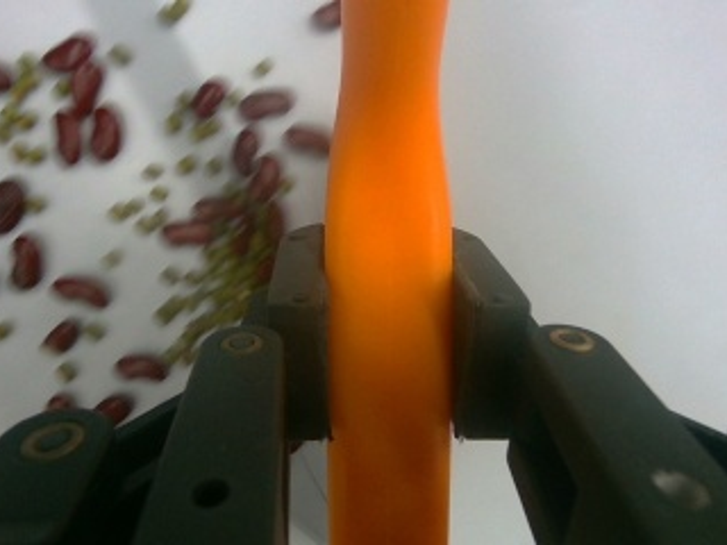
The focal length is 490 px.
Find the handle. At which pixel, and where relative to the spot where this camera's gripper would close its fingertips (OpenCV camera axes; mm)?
(389, 330), offset (1, 0, -39)

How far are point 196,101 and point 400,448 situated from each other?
12.0 cm

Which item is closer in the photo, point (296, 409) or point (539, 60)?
point (296, 409)

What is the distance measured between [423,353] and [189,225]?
98 mm

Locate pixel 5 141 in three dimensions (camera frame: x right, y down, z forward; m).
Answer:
(-0.100, -0.037, 0.132)

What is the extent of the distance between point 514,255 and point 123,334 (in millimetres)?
136

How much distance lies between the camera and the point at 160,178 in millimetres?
145

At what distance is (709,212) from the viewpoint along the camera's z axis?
0.708ft

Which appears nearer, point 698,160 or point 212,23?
point 212,23

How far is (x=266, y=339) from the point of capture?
6.9 centimetres

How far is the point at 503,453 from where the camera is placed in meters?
0.19

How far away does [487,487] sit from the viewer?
185 mm

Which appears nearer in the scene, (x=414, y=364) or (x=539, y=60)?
(x=414, y=364)

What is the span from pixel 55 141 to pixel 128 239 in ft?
0.11

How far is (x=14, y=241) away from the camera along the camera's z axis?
132 mm

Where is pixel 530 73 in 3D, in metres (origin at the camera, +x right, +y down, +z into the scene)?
(0.061, -0.074, 0.185)

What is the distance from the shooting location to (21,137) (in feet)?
0.44

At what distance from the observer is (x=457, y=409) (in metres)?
0.08
